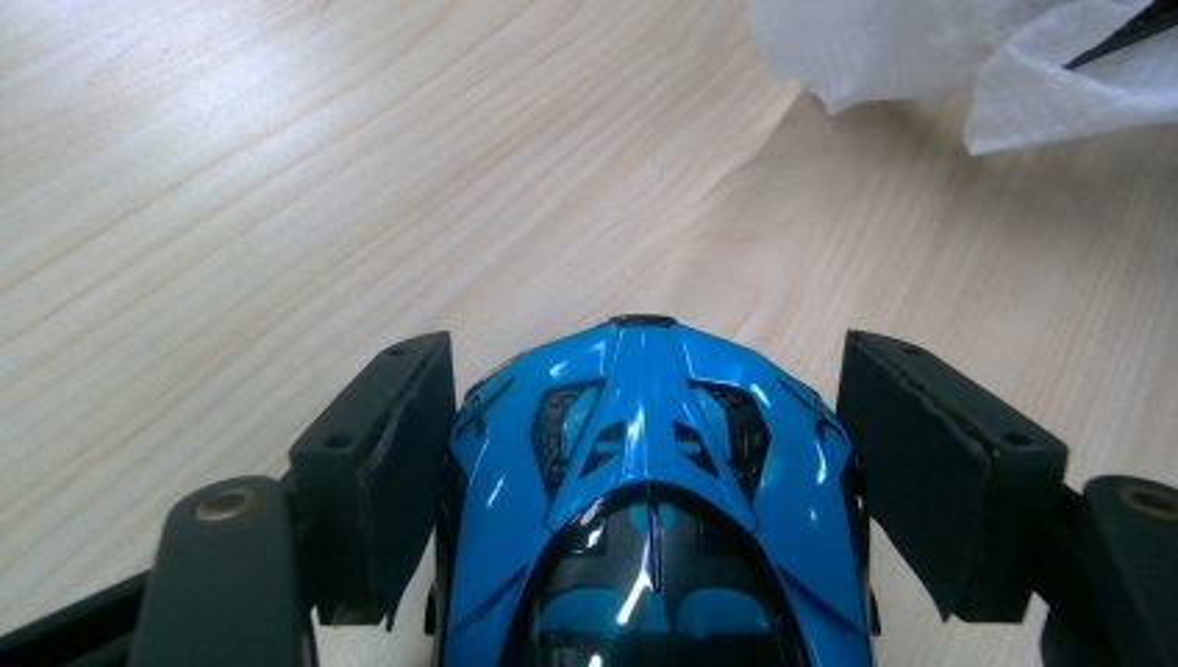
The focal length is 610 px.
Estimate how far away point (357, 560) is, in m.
0.067
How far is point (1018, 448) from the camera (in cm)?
6.4
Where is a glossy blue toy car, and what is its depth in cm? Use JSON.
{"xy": [651, 521], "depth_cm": 7.3}
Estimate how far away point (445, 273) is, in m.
0.155
